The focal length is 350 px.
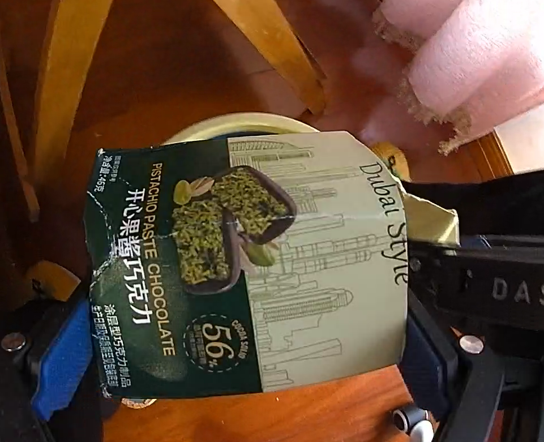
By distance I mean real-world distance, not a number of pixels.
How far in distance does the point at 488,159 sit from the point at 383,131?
0.240 m

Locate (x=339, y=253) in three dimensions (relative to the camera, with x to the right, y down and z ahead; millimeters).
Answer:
(17, 8, 89)

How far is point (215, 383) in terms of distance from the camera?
9.0 cm

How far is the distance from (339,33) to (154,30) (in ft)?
1.119

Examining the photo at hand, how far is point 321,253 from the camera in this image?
0.291 feet

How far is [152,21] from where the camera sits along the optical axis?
52.0cm

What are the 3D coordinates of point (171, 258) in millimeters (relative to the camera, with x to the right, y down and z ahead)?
(-25, 10, 86)

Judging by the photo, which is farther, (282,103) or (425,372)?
(282,103)

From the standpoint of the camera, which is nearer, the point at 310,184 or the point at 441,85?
the point at 310,184

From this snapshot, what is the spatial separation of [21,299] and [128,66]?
40.7cm

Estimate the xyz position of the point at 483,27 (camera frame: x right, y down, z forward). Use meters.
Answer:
(0.269, -0.224, 0.327)

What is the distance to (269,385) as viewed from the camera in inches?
3.57

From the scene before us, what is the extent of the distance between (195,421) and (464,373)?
0.479 meters

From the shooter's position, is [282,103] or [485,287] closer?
[485,287]

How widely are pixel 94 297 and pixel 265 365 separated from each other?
5.0 cm

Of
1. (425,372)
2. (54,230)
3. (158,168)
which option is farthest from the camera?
(54,230)

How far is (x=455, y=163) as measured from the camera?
1.946 ft

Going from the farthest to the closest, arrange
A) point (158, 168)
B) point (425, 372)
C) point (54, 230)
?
point (54, 230) > point (158, 168) > point (425, 372)

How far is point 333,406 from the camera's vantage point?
1.595ft

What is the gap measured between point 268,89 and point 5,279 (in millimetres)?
514

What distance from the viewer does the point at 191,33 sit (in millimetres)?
531

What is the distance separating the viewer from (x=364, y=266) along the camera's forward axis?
90 millimetres

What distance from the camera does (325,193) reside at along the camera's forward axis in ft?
0.305
